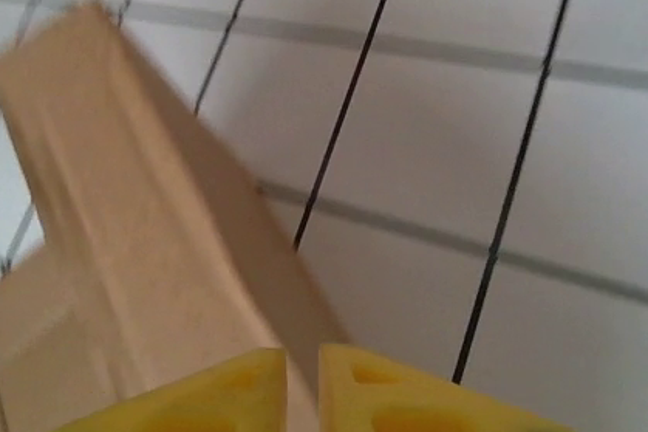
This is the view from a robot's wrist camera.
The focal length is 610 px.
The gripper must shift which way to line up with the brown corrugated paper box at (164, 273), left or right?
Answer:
left
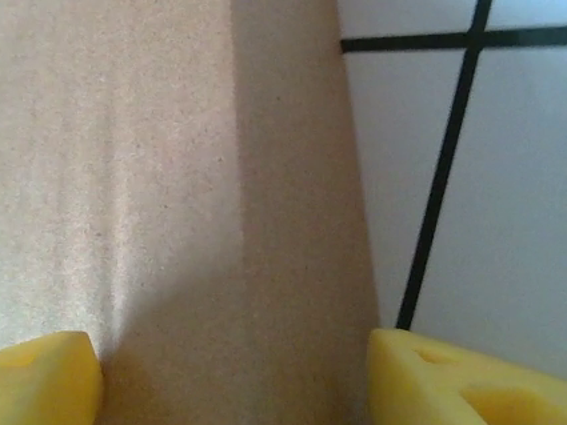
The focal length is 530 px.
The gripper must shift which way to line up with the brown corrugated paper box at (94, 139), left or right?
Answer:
left
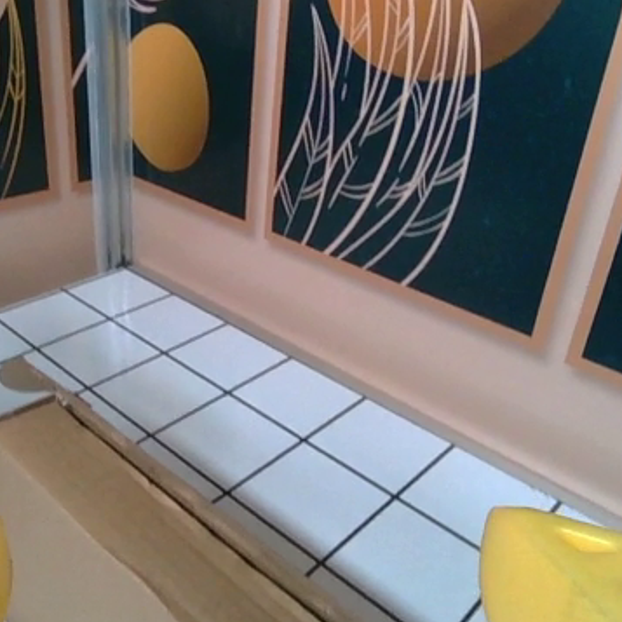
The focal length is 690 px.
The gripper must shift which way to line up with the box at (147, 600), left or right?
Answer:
left
